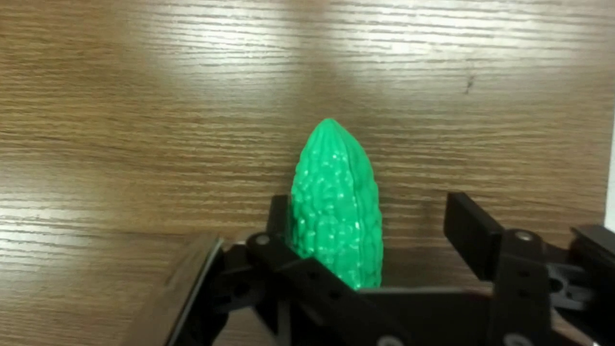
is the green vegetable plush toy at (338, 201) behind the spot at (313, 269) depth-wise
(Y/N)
Y
